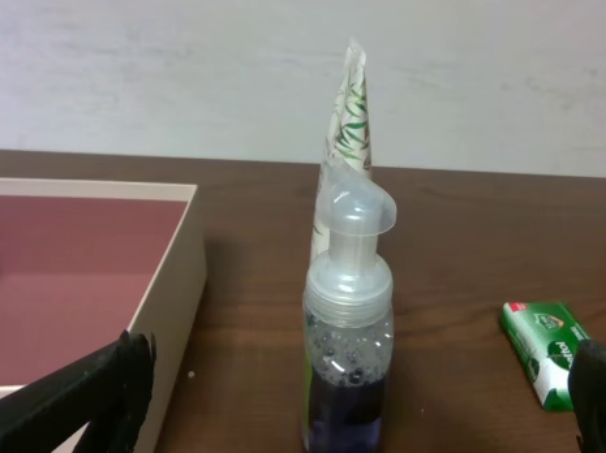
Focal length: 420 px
**Question:** If the bottle at (347,298) tows the green packet at (541,327) behind it, which way is the pair heading in the image, left or right?
**Answer:** left

**Question:** If you covered the left half of this photo with your hand, would most of the green packet at (541,327) still be visible?
**Answer:** yes

**Question:** At a constant speed, which of the bottle at (347,298) or the green packet at (541,327) would the camera reach later if heading straight for it?
**Answer:** the green packet

